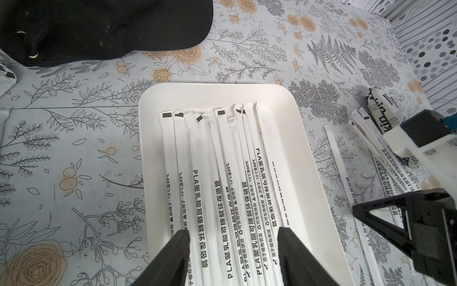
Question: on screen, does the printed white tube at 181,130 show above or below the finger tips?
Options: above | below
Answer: above

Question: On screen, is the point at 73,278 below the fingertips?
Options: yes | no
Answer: yes

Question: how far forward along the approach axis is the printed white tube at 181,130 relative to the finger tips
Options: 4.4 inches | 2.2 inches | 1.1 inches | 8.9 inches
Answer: 4.4 inches

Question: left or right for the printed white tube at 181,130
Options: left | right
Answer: left

